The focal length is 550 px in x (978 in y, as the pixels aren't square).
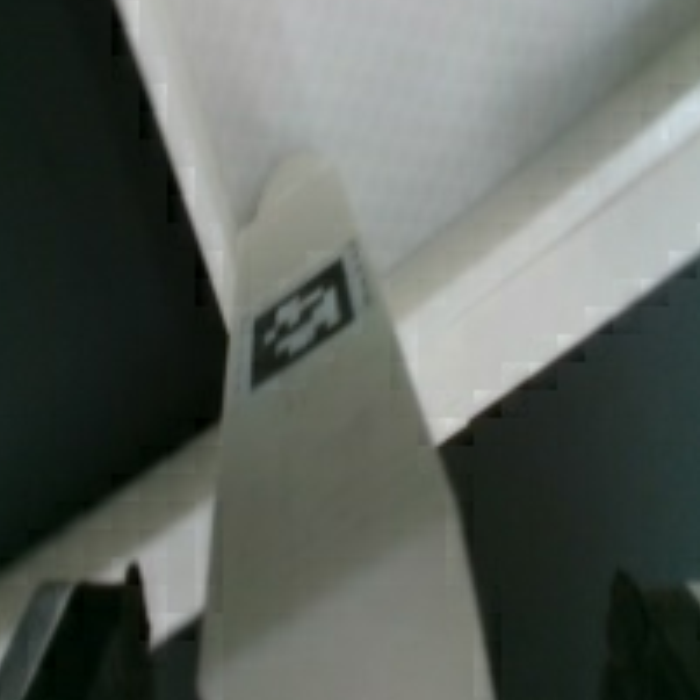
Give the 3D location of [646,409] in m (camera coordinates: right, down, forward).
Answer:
(0.118, 0.013, 0.222)

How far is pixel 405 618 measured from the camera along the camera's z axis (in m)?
0.067

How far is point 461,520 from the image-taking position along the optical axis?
222 mm

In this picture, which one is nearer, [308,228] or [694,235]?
[308,228]

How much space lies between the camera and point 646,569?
0.241m

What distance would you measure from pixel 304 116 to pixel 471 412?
2.99 inches

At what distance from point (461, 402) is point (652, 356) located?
9.1 centimetres

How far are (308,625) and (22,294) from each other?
0.509ft

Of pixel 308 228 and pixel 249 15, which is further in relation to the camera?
pixel 249 15

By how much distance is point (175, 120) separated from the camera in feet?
0.469

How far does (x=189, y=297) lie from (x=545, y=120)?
0.409 feet

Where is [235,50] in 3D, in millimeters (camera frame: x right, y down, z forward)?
(-35, -52, 168)

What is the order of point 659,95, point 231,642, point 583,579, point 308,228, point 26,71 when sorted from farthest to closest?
point 583,579
point 659,95
point 26,71
point 308,228
point 231,642

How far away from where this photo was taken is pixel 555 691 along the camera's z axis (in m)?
0.251

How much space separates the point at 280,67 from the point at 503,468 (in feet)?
0.401

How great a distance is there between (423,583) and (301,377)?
1.37 inches

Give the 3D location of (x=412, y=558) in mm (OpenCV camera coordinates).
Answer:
(7, 14, 64)

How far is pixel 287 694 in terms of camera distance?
0.220 feet

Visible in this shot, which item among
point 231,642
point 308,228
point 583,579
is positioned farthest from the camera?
point 583,579

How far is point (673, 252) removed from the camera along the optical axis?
175 mm

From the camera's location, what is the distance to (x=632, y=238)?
17.2cm

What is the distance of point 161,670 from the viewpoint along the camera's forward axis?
0.716 ft

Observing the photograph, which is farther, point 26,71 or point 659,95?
point 659,95
